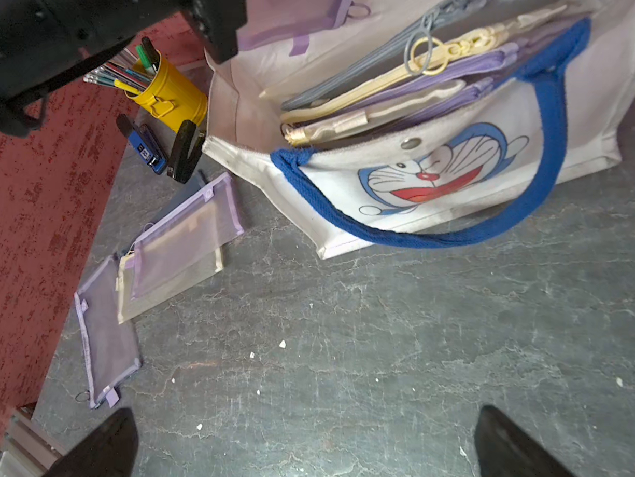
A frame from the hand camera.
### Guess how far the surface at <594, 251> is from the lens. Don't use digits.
three hundred thirty-five millimetres

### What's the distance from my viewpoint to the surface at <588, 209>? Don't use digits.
three hundred forty-eight millimetres

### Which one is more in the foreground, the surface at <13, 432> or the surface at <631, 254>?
the surface at <631, 254>

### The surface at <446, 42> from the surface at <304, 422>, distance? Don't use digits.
three hundred seventy-five millimetres

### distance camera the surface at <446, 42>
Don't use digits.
two hundred nine millimetres

